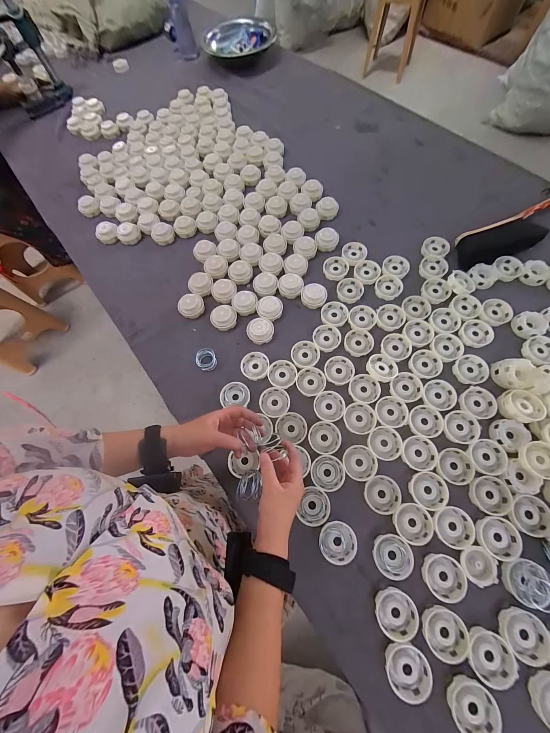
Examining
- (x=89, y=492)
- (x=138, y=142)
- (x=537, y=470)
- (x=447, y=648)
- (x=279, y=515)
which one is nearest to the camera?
(x=89, y=492)

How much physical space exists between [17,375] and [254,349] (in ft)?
4.520

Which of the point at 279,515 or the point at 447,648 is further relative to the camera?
the point at 447,648

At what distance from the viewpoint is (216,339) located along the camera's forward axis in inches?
23.65

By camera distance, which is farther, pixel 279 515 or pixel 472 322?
pixel 472 322

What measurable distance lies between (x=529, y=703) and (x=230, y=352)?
2.296 ft

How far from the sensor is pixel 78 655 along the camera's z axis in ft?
0.492

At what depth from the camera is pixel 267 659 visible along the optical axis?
0.248 m

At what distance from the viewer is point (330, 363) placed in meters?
0.559

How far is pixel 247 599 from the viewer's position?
0.281 m

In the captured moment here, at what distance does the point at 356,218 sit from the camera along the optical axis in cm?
117.9

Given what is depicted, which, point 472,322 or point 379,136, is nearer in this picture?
point 472,322

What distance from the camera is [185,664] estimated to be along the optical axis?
0.175m

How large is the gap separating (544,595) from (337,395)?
0.408 metres

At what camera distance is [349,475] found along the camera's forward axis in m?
0.476

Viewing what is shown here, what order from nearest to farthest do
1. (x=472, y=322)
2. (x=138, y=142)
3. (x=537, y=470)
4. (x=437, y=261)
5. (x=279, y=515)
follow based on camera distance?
(x=279, y=515), (x=537, y=470), (x=472, y=322), (x=437, y=261), (x=138, y=142)

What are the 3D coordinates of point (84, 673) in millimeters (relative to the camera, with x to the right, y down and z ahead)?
(-107, 172, 145)

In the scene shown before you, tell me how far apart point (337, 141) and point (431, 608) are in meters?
1.254

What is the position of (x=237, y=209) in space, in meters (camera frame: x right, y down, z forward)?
(-0.100, -0.422, 0.698)

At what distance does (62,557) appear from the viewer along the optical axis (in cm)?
18.3

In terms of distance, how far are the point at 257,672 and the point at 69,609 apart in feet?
0.623

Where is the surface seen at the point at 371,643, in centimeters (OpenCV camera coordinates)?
(14.6, 41.9, 39.2)

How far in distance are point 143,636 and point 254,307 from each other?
1.765 feet
